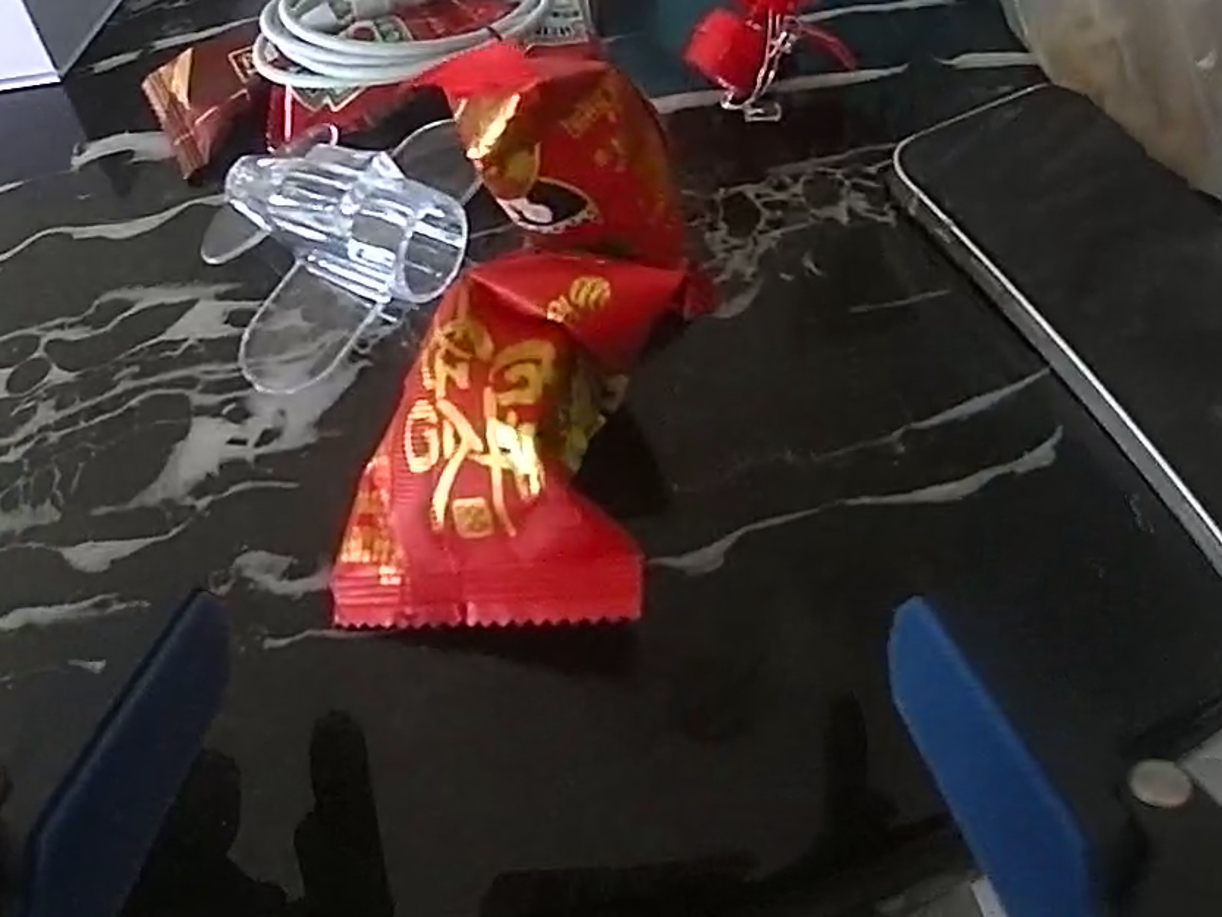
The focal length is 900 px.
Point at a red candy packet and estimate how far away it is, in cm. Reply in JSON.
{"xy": [470, 525], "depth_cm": 13.3}
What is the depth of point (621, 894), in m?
0.116
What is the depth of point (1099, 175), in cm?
18.6
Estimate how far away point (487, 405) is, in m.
0.132
